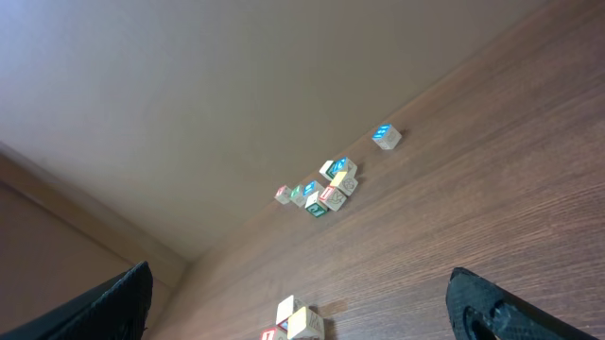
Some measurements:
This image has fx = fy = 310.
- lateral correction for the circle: right 3.2 inches
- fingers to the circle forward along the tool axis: 15.3 inches
